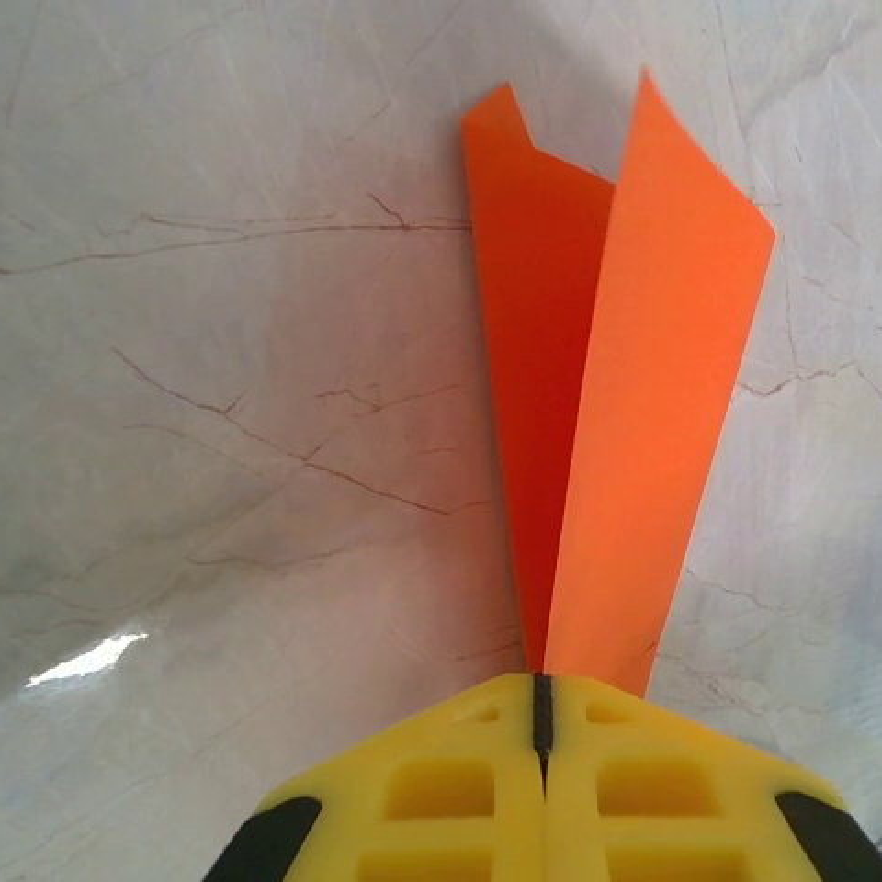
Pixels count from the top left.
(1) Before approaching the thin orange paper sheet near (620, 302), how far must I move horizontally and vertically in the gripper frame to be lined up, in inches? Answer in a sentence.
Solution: To center the thin orange paper sheet near (620, 302) on the tool axis, the gripper moves 0.5 inches right and 1.6 inches up.
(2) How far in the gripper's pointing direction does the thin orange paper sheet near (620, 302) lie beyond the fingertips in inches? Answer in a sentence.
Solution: In the pointing direction, the distance still to close between the jaws and the thin orange paper sheet near (620, 302) is 2.2 inches.
